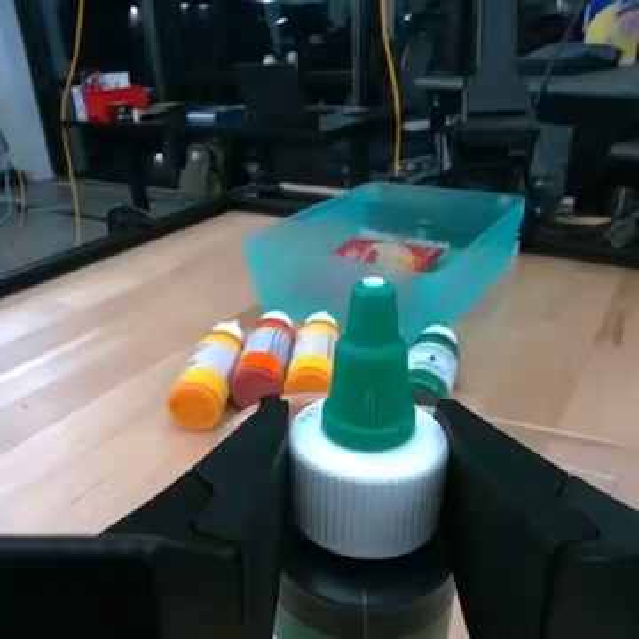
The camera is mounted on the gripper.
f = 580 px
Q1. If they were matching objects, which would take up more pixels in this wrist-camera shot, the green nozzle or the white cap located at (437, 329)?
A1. the green nozzle

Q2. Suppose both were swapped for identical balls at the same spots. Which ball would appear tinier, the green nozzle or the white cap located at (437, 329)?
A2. the white cap

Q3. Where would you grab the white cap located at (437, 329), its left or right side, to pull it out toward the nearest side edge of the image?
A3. right

